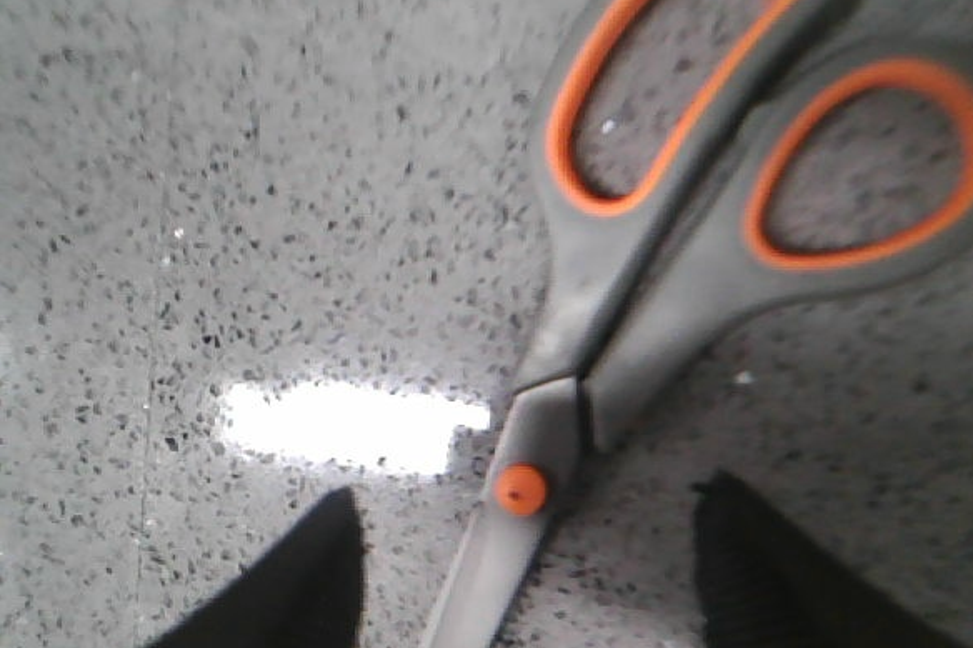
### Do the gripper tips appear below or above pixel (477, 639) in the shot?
Above.

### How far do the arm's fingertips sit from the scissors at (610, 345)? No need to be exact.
5 centimeters.

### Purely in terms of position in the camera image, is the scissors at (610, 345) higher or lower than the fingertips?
Higher.

